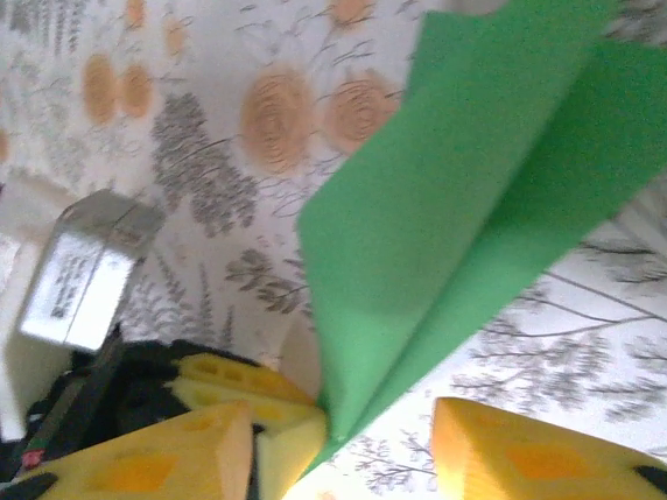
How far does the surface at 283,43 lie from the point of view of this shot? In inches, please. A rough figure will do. Estimated at 7 inches.
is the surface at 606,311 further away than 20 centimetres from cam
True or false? false
